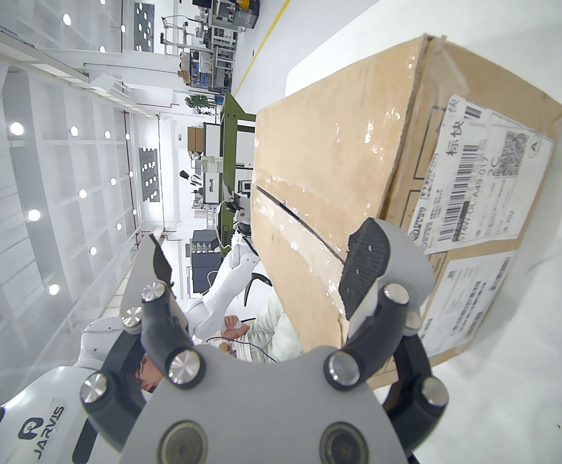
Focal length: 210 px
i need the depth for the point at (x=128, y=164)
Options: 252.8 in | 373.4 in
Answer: 252.8 in
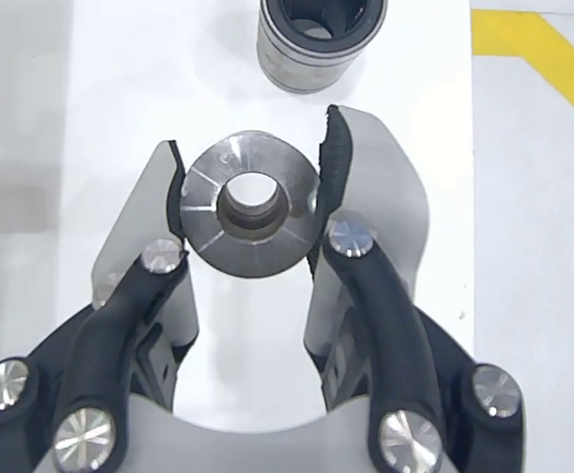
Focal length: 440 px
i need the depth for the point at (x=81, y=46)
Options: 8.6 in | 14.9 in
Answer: 8.6 in
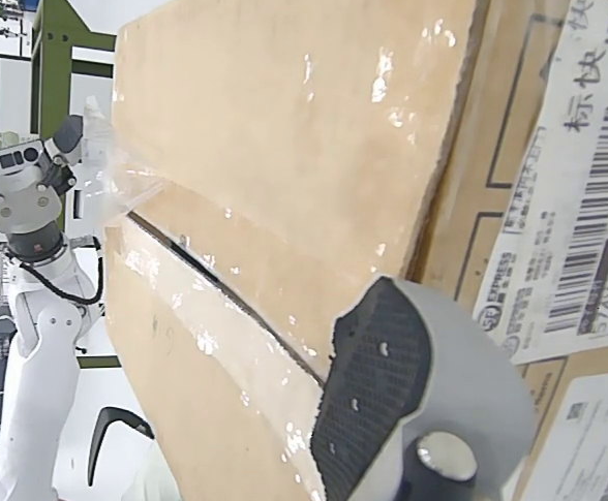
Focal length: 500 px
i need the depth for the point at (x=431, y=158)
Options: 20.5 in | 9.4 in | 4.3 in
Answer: 4.3 in
